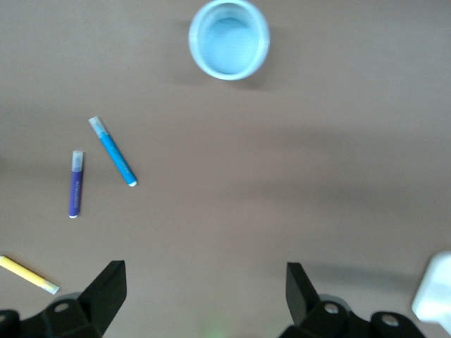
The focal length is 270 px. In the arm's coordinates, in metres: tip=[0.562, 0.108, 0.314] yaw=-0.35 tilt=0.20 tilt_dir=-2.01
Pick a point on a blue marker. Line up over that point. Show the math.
Blue marker: pixel (107, 141)
Going straight down, the gripper lands at: (222, 147)
Gap right in the picture: about -0.191 m
Gap up in the picture: about 0.014 m
Picture right, in the arm's axes = (cos(yaw), sin(yaw)) = (cos(-0.35), sin(-0.35)) = (0.939, -0.343)
Picture up, in the arm's axes = (-sin(yaw), cos(yaw)) = (0.343, 0.939)
Move = gap right * picture right + gap up * picture up = -0.191 * (0.939, -0.343) + 0.014 * (0.343, 0.939) = (-0.175, 0.079) m
Goal = tip + move = (0.562, 0.108) + (-0.175, 0.079) = (0.387, 0.187) m
Distance to move = sqrt((-0.175)^2 + 0.079^2) = 0.192 m
Lined up before the move (within 0.02 m)? 0.192 >= 0.02, so no
